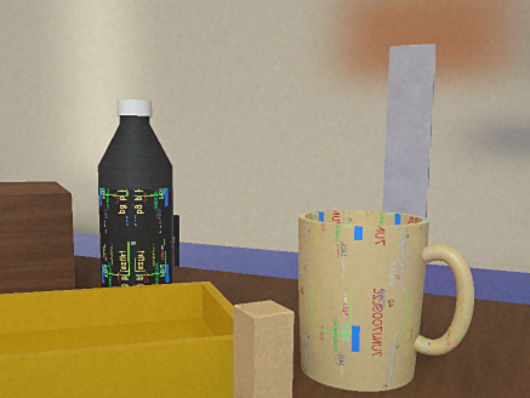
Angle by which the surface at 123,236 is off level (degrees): 90
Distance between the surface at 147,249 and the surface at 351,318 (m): 0.212
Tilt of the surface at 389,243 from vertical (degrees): 1
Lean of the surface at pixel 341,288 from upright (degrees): 2
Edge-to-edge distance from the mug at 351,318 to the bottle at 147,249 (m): 0.151
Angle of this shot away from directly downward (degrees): 85
